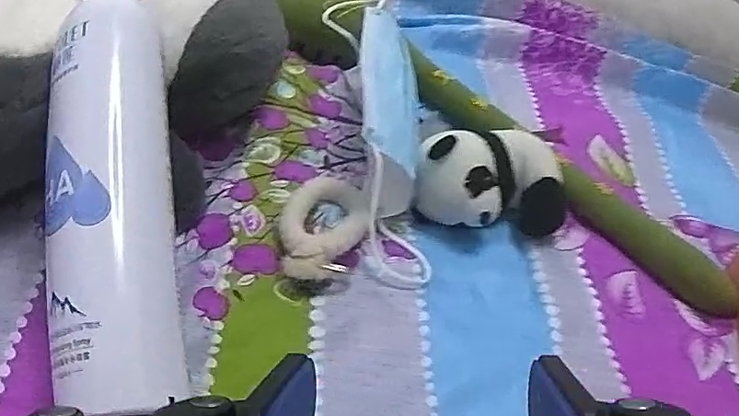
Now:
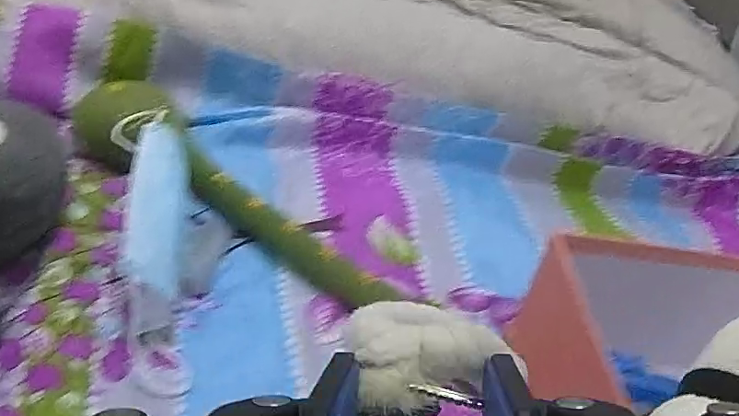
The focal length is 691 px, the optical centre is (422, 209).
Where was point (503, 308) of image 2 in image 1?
[722, 238]
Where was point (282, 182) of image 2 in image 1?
[494, 91]
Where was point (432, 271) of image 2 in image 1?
[649, 195]
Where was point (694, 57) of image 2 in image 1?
out of view
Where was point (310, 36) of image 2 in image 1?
out of view
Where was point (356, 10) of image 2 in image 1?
out of view
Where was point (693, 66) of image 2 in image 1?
out of view
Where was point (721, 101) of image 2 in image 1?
out of view
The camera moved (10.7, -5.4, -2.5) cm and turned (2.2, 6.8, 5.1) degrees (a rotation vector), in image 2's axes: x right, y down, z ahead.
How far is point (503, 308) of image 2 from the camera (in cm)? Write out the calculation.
Match in image 1: (722, 238)
Lens distortion: too large to triangulate
Depth by eye: about 53.6 cm
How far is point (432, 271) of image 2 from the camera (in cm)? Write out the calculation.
Match in image 1: (649, 195)
Lens distortion: too large to triangulate
Depth by eye: about 56.2 cm
